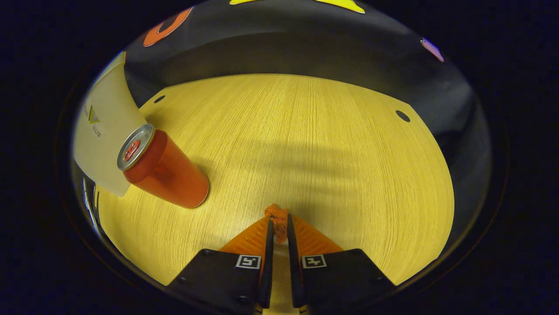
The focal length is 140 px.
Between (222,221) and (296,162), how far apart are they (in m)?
0.13

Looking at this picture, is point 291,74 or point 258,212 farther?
point 291,74

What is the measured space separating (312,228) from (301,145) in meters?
0.14

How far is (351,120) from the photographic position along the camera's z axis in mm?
262

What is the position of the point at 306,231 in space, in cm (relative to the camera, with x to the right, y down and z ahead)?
(2.2, 6.8, 10.6)

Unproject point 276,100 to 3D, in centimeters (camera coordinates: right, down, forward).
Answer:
(-0.9, -16.0, 29.2)

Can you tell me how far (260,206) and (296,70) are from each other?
0.50m

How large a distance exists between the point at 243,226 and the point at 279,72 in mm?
535

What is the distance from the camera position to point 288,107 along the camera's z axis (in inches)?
10.80

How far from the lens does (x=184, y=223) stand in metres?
0.13

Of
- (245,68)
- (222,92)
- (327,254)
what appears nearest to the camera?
(327,254)

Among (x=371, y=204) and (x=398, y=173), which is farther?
(x=398, y=173)

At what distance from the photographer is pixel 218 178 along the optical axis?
17.4 centimetres

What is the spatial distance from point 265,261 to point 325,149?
187 millimetres

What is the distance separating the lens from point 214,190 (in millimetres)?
164

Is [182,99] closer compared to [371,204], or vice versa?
[371,204]

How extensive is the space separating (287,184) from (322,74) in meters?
0.47

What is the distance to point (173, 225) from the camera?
0.13 m

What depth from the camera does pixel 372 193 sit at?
16.4cm

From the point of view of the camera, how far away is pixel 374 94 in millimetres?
375

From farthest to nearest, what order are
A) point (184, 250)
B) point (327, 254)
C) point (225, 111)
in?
point (225, 111)
point (184, 250)
point (327, 254)

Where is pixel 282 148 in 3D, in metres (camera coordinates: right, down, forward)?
(0.003, -0.022, 0.206)

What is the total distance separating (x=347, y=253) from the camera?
6.0 cm
